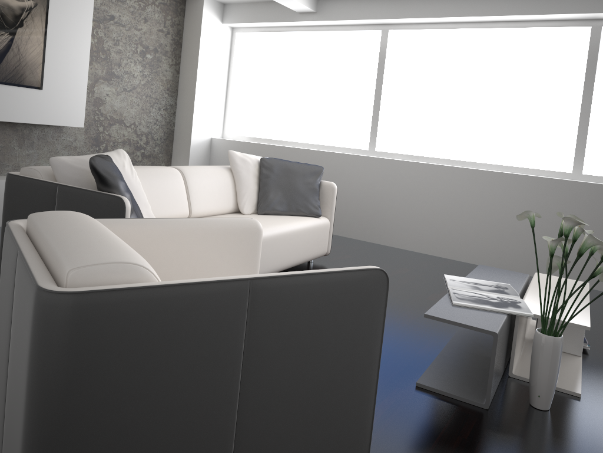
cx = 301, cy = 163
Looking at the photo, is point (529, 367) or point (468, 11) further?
point (468, 11)

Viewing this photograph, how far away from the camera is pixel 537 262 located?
7.30 ft

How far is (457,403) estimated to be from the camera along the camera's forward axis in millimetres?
2097

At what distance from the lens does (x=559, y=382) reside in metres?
2.35

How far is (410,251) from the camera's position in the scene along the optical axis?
504 cm

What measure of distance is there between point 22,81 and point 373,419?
403 cm

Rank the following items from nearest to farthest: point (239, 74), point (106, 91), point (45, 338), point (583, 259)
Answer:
point (45, 338), point (583, 259), point (106, 91), point (239, 74)

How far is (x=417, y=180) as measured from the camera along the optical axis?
16.6 feet

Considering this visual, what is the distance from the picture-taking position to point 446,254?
4901 millimetres

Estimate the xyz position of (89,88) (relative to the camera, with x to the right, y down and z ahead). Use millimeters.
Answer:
(-2117, -759, 5185)

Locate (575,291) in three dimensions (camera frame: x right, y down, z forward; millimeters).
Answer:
(1090, 504, 2063)

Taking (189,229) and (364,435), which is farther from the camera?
(189,229)

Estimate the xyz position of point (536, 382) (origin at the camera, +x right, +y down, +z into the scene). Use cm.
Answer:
(96, 89, 211)

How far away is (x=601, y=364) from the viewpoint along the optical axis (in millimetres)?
2663

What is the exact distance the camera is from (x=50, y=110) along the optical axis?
4.56 meters

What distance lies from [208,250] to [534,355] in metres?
1.39

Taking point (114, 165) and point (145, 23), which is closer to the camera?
point (114, 165)

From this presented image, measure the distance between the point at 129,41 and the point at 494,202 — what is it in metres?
4.03

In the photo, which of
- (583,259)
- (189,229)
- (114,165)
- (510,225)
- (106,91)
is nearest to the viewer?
(189,229)

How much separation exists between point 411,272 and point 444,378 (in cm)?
195

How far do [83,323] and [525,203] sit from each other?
4.27 meters

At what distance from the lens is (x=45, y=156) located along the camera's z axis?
4865mm

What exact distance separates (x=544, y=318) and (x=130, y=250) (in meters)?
1.73
